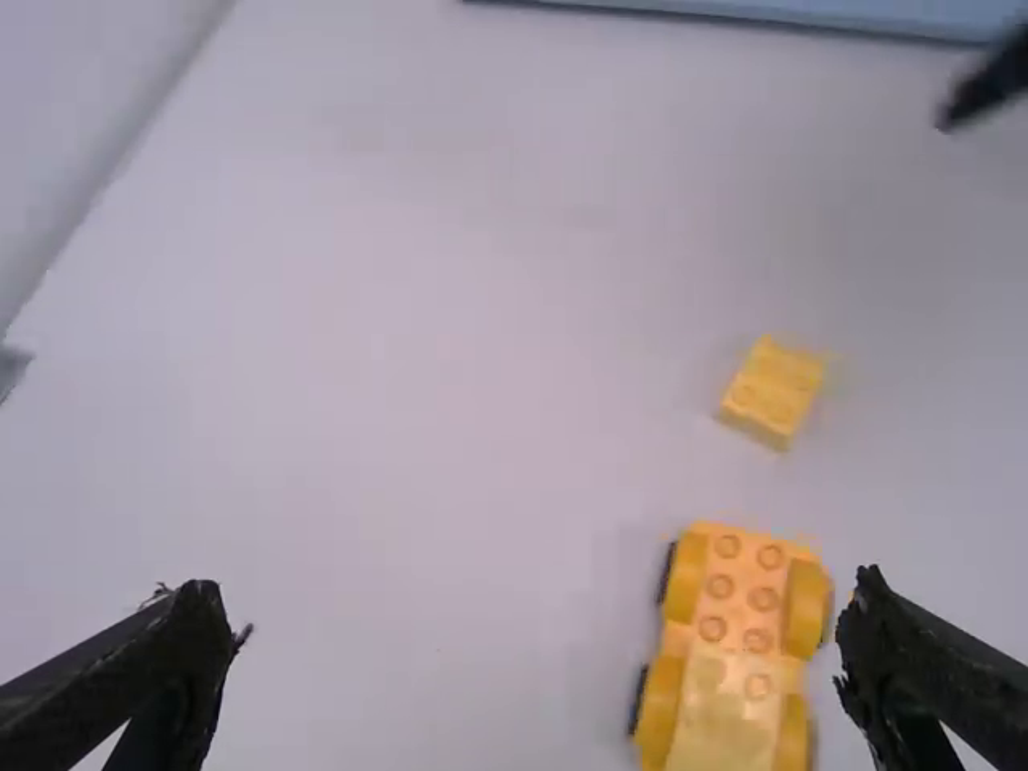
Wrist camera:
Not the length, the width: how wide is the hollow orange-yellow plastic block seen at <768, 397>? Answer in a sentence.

The width across the hollow orange-yellow plastic block seen at <768, 397> works out to 33 mm.

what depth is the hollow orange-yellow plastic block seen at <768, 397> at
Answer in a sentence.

The camera is separated from the hollow orange-yellow plastic block seen at <768, 397> by 267 mm.

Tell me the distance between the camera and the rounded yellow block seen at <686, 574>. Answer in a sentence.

The camera sees the rounded yellow block seen at <686, 574> at a depth of 230 mm.

